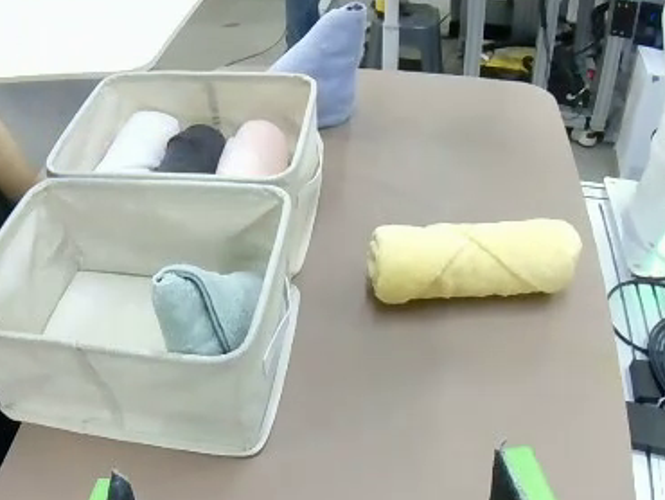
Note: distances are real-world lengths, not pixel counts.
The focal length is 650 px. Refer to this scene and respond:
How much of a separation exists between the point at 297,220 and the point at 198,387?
0.838 ft

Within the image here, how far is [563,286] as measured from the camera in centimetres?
69.5

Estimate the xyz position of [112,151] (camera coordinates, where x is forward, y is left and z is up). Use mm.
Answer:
(786, 276, 127)

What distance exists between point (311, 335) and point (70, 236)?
29.6 centimetres

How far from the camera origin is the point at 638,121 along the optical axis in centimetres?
215.7

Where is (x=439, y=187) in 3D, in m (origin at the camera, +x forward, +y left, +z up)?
(0.849, -0.142, 0.082)

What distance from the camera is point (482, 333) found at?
671 millimetres

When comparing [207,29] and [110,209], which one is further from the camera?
[207,29]

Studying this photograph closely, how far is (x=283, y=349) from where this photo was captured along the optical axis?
2.060ft

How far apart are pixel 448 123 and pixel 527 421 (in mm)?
517

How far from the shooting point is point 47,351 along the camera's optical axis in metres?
0.485

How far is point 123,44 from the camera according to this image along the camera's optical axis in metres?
1.229

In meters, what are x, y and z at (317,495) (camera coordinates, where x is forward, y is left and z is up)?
(0.536, 0.010, -0.212)

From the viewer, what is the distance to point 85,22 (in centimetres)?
133.0

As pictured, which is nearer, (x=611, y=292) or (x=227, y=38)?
(x=611, y=292)

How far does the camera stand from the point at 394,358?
645 millimetres

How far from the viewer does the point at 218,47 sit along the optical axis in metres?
3.247

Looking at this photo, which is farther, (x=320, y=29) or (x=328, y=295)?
(x=320, y=29)

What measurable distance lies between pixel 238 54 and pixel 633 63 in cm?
188.8

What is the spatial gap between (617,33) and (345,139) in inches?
69.96

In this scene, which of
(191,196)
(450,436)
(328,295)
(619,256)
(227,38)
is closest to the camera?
(450,436)

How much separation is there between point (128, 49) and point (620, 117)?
6.577 feet

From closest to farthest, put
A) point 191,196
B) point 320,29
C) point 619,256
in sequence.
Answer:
point 191,196
point 320,29
point 619,256
